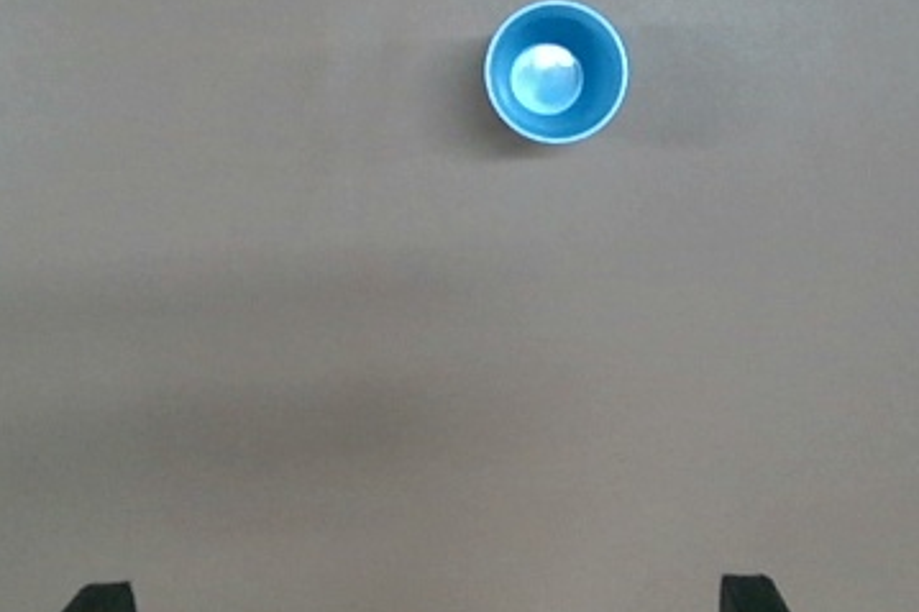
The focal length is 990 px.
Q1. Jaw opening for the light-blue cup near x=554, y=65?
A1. 8.7 cm.

